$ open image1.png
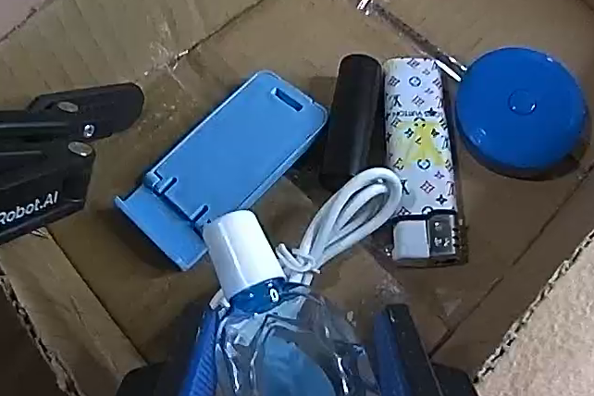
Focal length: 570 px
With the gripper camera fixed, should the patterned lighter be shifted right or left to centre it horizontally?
Left.
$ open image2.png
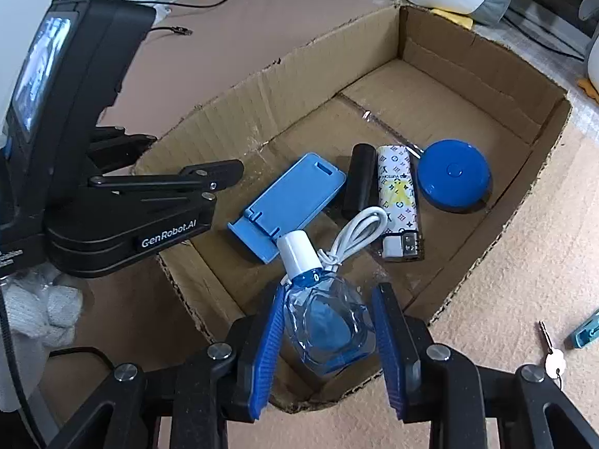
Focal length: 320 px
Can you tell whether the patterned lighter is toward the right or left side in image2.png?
Right.
